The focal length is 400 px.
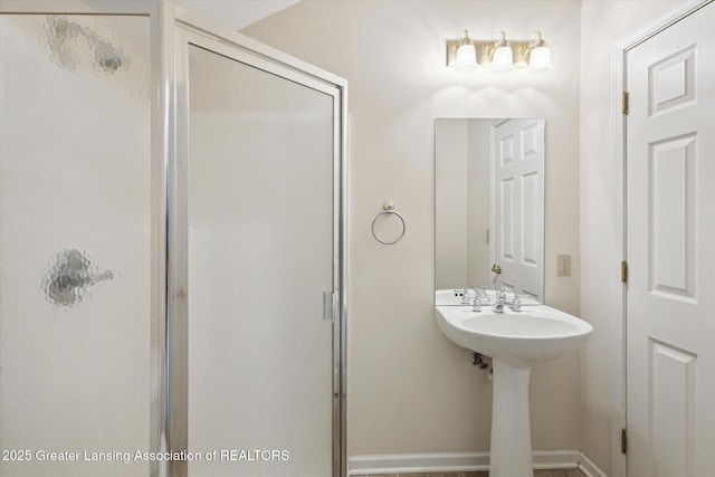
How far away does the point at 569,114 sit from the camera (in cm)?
205

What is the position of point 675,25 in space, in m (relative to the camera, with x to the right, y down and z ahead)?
(1.15, -0.78, 1.47)

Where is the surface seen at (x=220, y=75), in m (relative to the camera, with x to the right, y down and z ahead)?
(-0.37, -0.44, 1.09)

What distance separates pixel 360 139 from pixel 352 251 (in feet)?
1.86

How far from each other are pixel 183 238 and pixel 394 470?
169cm

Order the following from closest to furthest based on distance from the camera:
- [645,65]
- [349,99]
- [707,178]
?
[707,178] < [645,65] < [349,99]

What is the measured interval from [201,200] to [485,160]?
4.85 ft

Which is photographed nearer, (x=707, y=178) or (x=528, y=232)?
(x=707, y=178)

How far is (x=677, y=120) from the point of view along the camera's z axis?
1464 millimetres

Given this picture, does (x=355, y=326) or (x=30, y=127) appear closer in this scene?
(x=30, y=127)

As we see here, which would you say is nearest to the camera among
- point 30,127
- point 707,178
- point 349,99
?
point 30,127

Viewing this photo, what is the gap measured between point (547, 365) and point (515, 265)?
0.54m

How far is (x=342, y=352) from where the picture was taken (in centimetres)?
154

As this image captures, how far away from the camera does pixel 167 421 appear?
3.22ft

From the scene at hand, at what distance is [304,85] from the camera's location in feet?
4.47

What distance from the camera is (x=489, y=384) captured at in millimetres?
2082

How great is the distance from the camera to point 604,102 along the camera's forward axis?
6.08ft

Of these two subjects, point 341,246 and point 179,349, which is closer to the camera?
point 179,349

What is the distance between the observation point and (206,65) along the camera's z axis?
105 cm

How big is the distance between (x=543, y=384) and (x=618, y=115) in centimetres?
134

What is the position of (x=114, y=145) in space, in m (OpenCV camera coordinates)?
(-0.56, -0.21, 0.94)

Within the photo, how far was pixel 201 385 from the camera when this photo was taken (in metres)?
1.09

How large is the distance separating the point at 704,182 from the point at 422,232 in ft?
3.60
